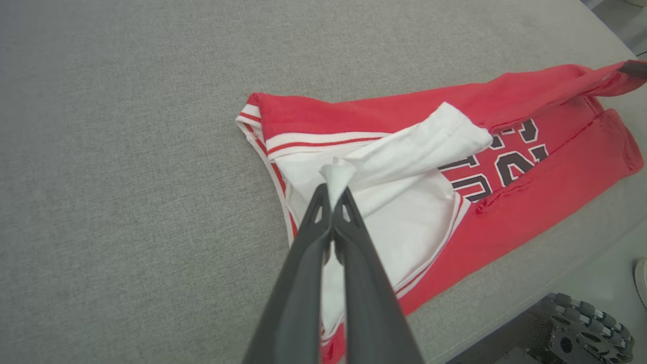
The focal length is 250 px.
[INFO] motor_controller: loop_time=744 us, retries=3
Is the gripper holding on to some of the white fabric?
Yes, its tips are pinching a bit of the white fabric.
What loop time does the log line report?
744 us
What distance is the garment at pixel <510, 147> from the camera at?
Maybe 24.6 cm.
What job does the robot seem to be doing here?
Folding or handling clothing
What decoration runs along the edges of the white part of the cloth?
Red and white stripes run along its edges.
